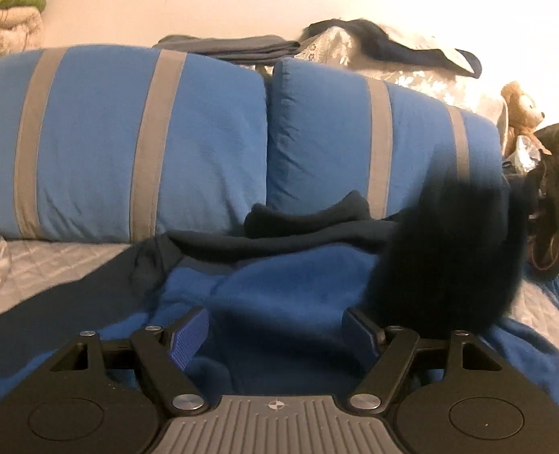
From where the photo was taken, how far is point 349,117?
48.1 cm

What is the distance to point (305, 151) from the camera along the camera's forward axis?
0.471 metres

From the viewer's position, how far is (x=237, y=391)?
198 millimetres

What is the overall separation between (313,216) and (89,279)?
0.291 metres

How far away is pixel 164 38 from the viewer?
23.67 inches

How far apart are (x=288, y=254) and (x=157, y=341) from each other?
27.8 centimetres

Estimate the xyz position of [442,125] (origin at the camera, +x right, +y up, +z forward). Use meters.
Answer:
(0.336, 0.216, 0.531)

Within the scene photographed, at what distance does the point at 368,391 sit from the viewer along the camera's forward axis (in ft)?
0.202

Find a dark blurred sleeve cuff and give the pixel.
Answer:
[449, 258]

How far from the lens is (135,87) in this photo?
14.74 inches

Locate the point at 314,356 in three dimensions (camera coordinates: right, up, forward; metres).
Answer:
(0.030, -0.109, 0.236)

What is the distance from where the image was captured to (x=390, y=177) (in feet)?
1.657

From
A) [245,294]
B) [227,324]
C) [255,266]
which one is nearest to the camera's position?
[227,324]

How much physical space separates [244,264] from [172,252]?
0.092 m

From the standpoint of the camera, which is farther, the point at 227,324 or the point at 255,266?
the point at 255,266

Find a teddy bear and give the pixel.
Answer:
[522, 114]

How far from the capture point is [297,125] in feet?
1.530

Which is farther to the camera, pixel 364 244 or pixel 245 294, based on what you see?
pixel 364 244

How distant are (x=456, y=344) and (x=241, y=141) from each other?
0.420 meters
